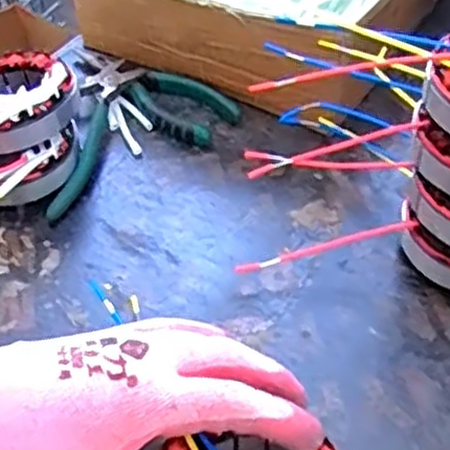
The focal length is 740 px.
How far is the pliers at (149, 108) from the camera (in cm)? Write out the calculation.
Edge pixels: (83, 85), (237, 124)
Real size across the view ≈ 11.9 cm
Size in the image = √((237 - 83)² + (124 - 85)²) = 159 px
Distance = focal length · real size / size in the image = 740 · 11.9 / 159 = 55.4 cm
